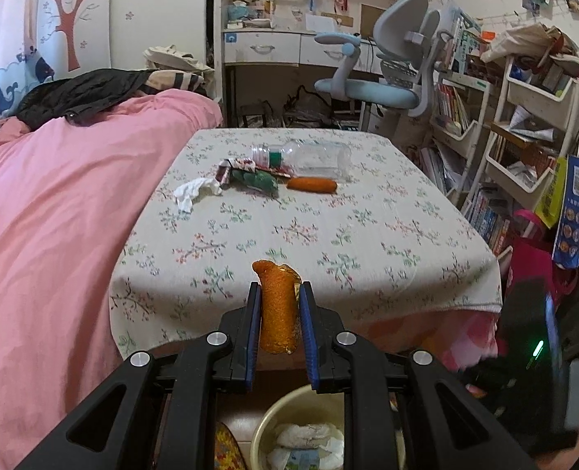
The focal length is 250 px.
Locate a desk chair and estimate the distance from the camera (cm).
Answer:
(379, 88), 74.5 cm

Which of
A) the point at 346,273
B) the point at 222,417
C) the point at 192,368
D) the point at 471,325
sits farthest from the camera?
the point at 222,417

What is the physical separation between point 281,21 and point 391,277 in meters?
1.407

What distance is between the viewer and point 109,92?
23.50 inches

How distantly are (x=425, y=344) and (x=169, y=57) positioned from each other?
1380 mm

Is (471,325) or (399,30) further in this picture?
(399,30)

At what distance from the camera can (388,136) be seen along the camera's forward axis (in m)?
1.158

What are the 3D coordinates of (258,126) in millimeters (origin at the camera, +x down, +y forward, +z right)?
(-700, 1525, -193)

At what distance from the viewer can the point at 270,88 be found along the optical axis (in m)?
1.646

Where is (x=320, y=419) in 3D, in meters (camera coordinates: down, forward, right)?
(0.386, 0.424, 0.069)

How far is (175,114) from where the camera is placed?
60.3 cm

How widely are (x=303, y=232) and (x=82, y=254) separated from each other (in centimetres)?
25.7

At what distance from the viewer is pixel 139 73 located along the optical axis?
26.24 inches

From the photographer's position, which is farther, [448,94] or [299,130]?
[448,94]

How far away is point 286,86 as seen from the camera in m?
1.644

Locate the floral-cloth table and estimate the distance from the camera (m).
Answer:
[361, 247], 0.283 m

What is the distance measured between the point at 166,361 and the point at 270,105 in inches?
75.14

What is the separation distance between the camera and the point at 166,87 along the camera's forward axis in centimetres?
72.1

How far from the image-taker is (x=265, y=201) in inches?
13.73

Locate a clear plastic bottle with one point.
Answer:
(312, 157)

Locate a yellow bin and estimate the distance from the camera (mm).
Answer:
(267, 419), 266 mm

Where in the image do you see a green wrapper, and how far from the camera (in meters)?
[256,180], 0.345 meters

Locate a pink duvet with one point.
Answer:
[33, 227]
